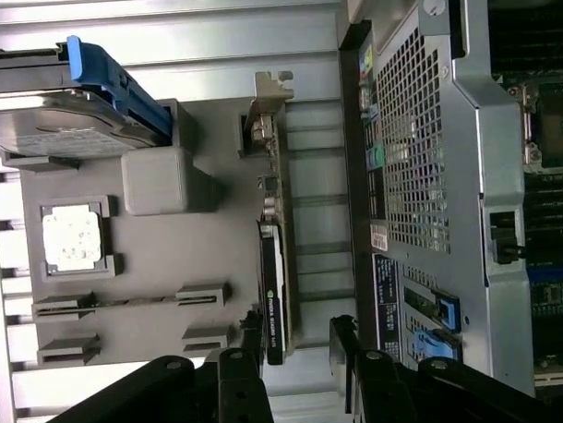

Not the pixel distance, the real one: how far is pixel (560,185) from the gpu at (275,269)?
Around 242 millimetres
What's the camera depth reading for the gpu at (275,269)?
Around 224 millimetres
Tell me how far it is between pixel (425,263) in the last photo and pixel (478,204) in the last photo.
Around 61 millimetres
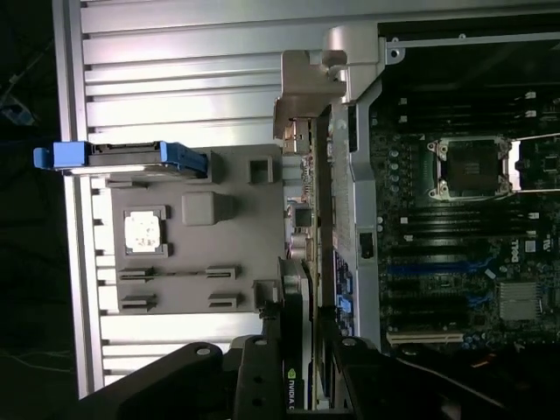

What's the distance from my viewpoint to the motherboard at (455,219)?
Around 407 millimetres
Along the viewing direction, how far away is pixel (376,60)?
Around 259 millimetres
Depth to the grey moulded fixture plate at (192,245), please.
Around 441 millimetres
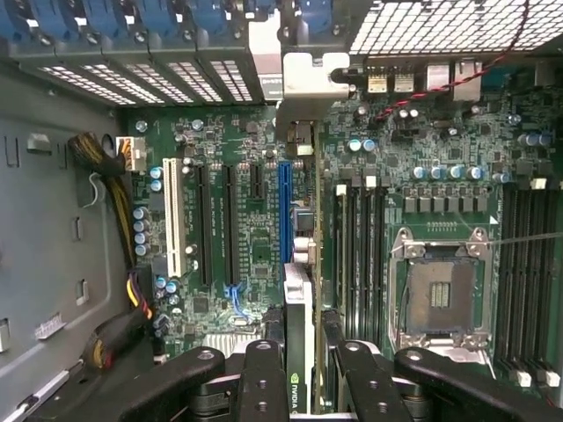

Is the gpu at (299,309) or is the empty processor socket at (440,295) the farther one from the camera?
The empty processor socket
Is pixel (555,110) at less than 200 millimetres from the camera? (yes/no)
No
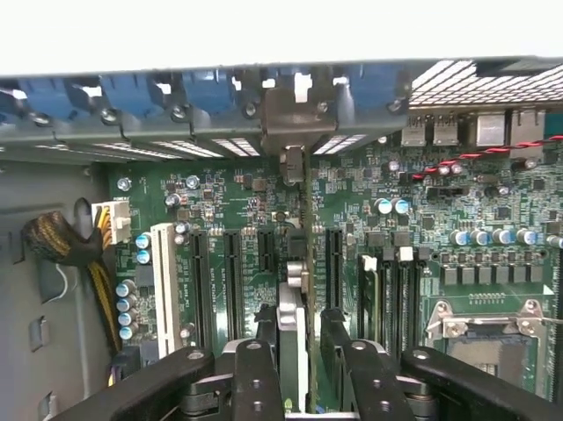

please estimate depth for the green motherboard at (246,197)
Around 211 millimetres
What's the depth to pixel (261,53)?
Around 57 millimetres
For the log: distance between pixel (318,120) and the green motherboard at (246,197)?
Around 118 millimetres
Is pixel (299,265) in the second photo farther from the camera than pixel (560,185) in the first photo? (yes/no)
No
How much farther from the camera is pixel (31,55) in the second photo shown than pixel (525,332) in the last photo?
1179 millimetres
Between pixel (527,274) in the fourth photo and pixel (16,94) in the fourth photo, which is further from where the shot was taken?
Pixel (527,274) in the fourth photo
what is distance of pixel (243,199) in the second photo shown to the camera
Around 437 millimetres
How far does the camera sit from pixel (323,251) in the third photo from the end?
Around 422 millimetres
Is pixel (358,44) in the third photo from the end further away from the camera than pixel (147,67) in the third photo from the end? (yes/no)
No
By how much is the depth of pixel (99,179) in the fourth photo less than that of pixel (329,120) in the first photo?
94 millimetres
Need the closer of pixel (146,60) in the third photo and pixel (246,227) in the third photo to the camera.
Pixel (146,60) in the third photo
